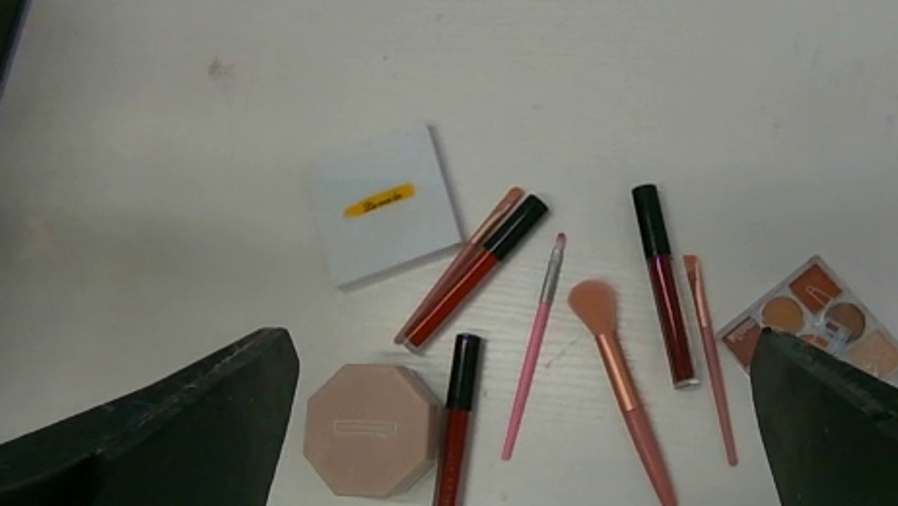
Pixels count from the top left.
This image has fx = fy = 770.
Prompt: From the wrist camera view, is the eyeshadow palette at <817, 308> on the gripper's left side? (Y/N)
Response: N.

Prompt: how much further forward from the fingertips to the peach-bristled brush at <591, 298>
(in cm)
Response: 14.9 cm.

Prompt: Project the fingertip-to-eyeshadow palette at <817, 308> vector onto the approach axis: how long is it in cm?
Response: 13.5 cm.

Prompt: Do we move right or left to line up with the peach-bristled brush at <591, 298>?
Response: Right.

